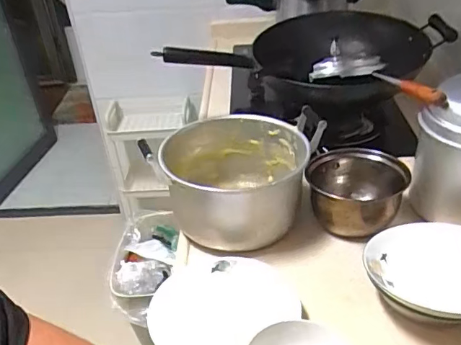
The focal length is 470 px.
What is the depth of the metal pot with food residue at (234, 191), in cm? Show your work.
Edge pixels: (157, 158), (310, 158)
Actual size ~ 25.5 cm
Size in pixels = 310 - 157 = 153 px
Depth = focal length * actual size / size in pixels = 470 * 25.5 / 153 = 78.3 cm
